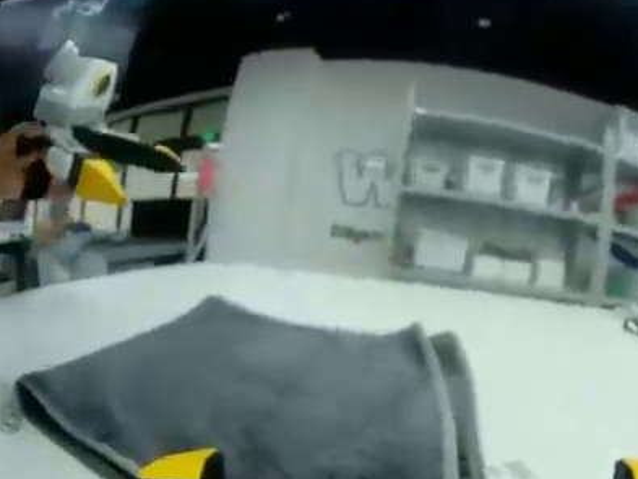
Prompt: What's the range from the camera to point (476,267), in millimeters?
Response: 2305 millimeters

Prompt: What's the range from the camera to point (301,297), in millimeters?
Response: 737 millimeters

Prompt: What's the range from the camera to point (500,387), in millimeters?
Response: 301 millimeters

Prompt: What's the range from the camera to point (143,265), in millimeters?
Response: 2495 millimeters

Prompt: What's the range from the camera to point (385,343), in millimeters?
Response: 409 millimeters

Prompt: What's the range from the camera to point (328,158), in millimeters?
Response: 2960 millimeters

